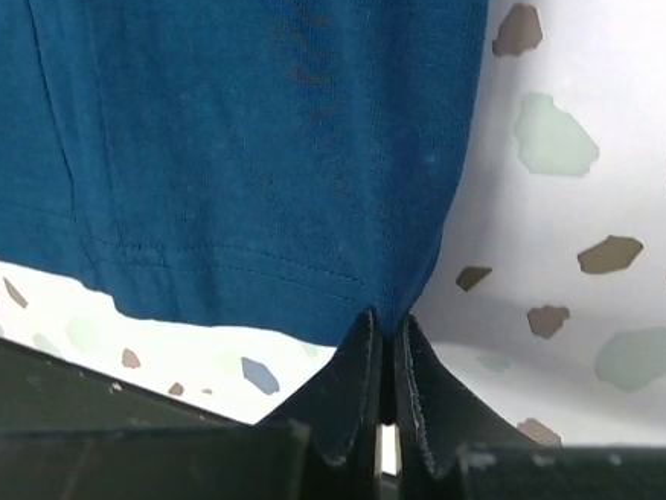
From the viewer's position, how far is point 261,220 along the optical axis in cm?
16.2

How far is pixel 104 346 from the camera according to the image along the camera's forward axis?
229 mm

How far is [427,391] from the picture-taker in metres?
0.093

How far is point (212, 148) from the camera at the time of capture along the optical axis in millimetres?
160

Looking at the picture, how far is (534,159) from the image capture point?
0.123 metres

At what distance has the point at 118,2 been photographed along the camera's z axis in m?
0.151

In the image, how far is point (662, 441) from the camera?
0.031 metres

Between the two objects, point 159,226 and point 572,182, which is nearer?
point 572,182

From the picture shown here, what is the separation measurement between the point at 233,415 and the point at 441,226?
0.117 m

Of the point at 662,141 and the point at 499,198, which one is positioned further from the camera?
the point at 499,198

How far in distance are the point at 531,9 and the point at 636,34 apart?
20 millimetres

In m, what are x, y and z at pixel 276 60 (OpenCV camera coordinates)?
(-0.013, -0.043, 0.139)

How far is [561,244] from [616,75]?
1.49 inches

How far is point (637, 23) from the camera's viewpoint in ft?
0.337

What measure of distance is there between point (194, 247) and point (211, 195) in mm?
18

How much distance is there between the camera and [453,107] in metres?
0.121

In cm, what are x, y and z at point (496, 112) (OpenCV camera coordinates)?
(3.4, -2.9, 12.2)

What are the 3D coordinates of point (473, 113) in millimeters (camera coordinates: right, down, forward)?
(29, -28, 122)

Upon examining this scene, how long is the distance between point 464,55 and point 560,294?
5.8cm

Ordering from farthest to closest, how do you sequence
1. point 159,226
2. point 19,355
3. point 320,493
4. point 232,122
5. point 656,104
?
point 19,355, point 159,226, point 232,122, point 656,104, point 320,493

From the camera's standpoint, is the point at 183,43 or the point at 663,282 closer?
the point at 663,282

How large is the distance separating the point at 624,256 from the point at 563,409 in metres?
0.047

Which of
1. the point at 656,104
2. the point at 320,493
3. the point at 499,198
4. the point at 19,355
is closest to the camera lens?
the point at 320,493
